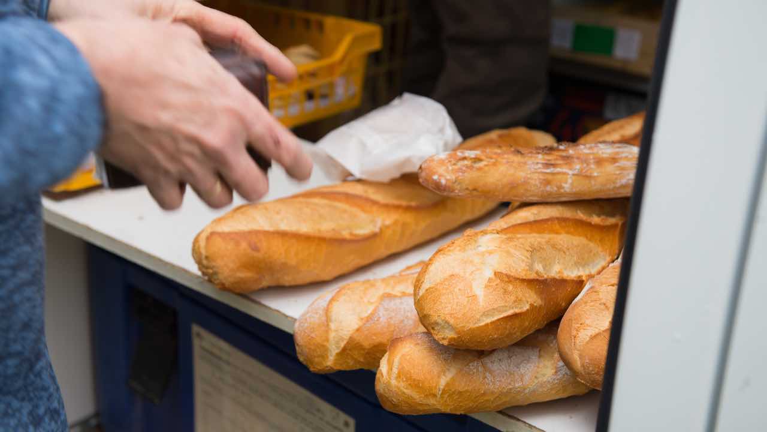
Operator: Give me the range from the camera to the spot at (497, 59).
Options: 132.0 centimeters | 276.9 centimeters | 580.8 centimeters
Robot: 132.0 centimeters
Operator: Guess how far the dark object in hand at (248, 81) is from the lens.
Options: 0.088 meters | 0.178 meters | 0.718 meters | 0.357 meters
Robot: 0.718 meters
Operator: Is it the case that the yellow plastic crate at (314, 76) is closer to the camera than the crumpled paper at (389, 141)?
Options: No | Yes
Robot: No
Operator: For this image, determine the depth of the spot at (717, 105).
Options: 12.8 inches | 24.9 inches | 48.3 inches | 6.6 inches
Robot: 24.9 inches
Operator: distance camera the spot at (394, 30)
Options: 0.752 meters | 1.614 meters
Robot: 1.614 meters
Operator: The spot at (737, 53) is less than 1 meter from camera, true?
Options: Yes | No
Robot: Yes
